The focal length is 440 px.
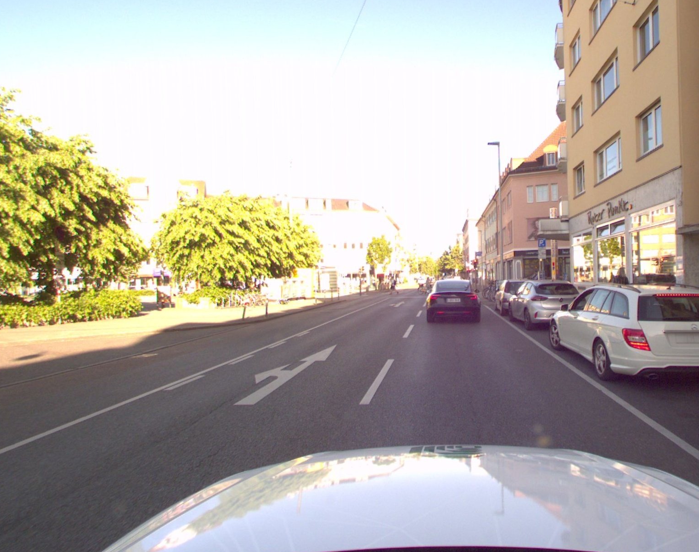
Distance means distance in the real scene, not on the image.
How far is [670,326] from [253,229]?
2607 cm

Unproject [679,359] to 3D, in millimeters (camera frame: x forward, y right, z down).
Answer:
(4892, 4188, 1058)

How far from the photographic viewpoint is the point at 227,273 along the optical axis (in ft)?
88.7

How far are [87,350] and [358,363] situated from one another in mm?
7972

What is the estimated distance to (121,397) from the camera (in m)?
6.95

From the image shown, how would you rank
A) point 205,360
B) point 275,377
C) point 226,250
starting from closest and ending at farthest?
point 275,377, point 205,360, point 226,250

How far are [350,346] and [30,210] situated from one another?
12.8m

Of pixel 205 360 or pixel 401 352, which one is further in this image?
pixel 205 360

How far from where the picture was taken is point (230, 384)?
719 centimetres

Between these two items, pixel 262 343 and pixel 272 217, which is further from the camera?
pixel 272 217

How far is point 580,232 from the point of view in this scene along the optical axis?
20.0 meters

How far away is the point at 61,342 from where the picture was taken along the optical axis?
14663 millimetres

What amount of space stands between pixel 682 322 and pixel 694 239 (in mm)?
8026

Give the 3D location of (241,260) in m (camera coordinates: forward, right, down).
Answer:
(26.40, -5.62, -0.83)

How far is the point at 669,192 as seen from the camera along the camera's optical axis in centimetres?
1145

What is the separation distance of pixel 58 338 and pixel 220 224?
13.3 metres

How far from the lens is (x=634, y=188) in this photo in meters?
13.7

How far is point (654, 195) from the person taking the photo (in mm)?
12422

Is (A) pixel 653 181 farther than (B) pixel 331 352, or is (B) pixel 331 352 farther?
(A) pixel 653 181

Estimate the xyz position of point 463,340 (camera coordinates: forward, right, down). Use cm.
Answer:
(1032, 278, 155)

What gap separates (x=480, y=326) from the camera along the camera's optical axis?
1334cm

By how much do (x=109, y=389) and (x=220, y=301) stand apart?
19743 millimetres

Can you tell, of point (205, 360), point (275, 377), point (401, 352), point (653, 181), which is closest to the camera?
point (275, 377)
